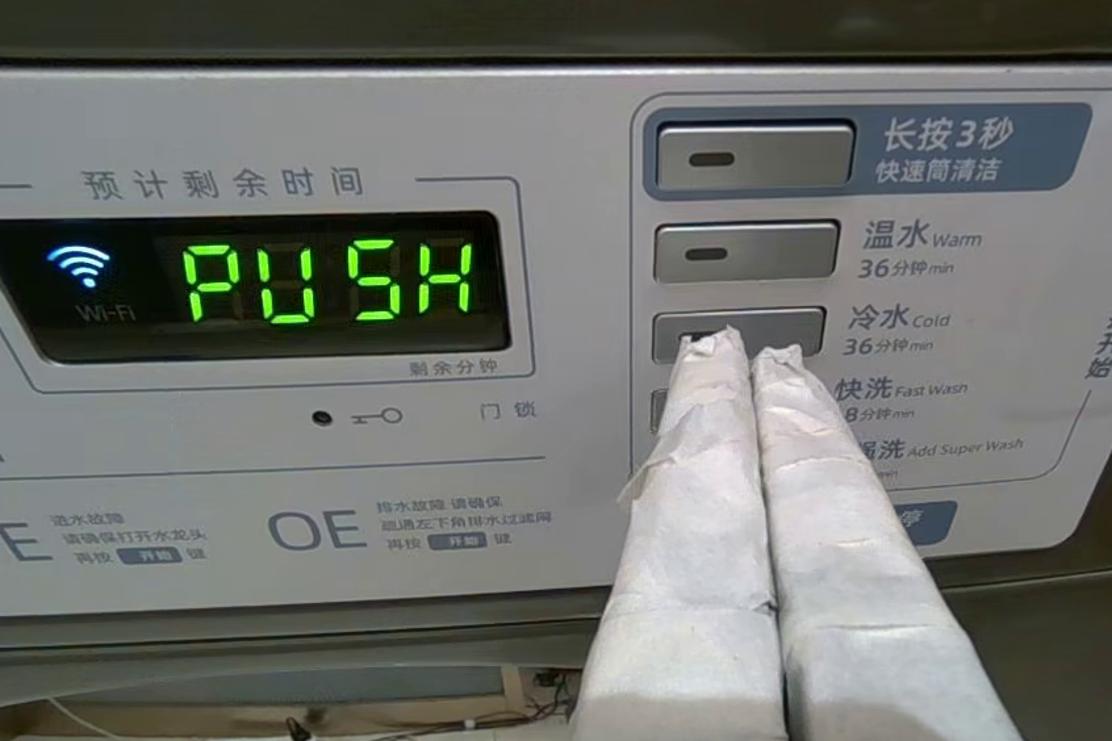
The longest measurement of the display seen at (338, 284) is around 69 mm.
